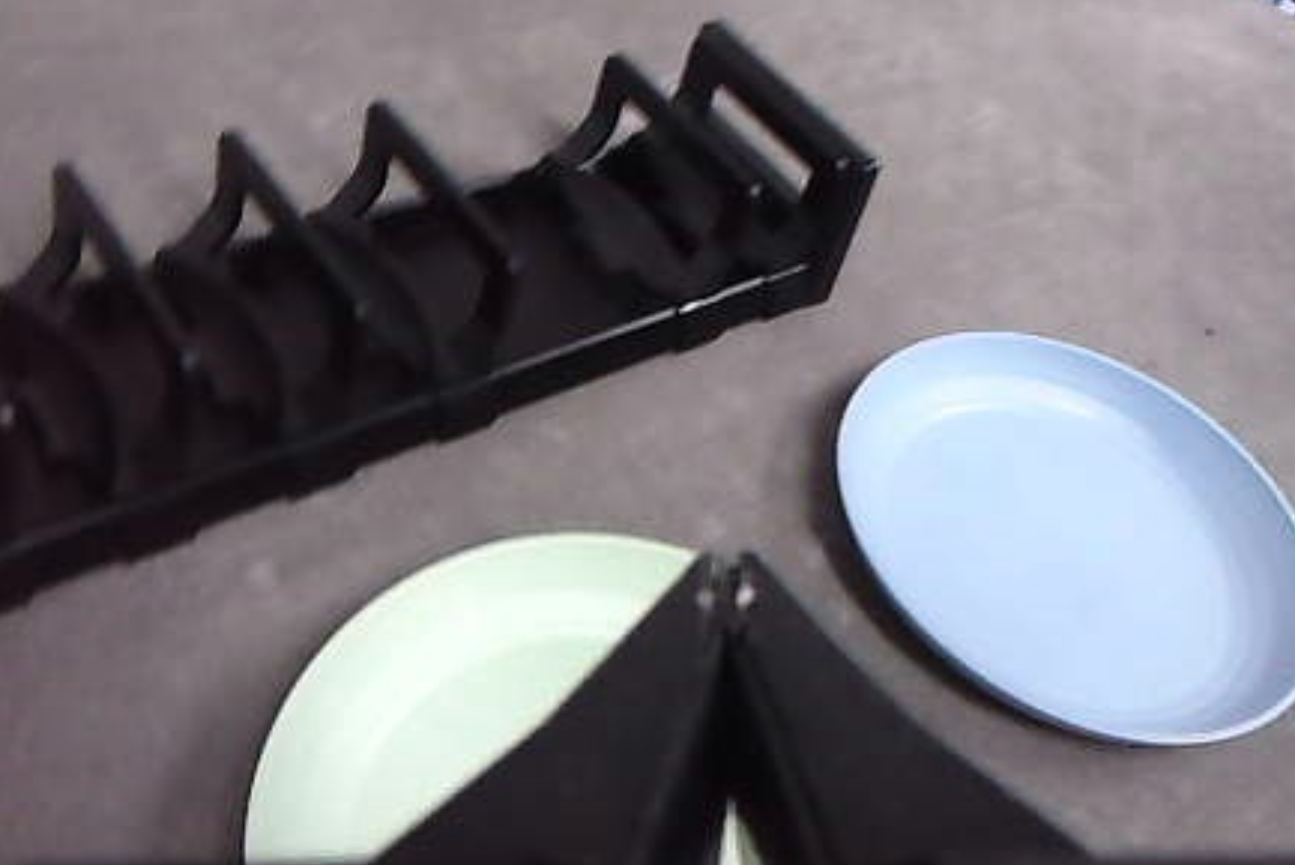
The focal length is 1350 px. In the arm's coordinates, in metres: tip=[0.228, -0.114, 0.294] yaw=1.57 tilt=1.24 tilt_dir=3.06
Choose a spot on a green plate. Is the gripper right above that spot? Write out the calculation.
Green plate: pixel (480, 698)
Spot straight below the gripper: below the image
Error right in the image ≈ -0.019 m
Error up in the image ≈ 0.172 m
Image right, in the arm's axes = (cos(yaw), sin(yaw)) = (cos(1.57), sin(1.57)) = (0.001, 1.000)
Image up, in the arm's axes = (-sin(yaw), cos(yaw)) = (-1.000, 0.001)
Move = error right × image right + error up × image up = -0.019 × (0.001, 1.000) + 0.172 × (-1.000, 0.001) = (-0.172, -0.019) m
Target = tip + move = (0.228, -0.114) + (-0.172, -0.019) = (0.056, -0.133) m
Length of the move = √((-0.172)² + (-0.019)²) = 0.173 m
Lined up (within 0.02 m)? 0.173 ≥ 0.02, so no
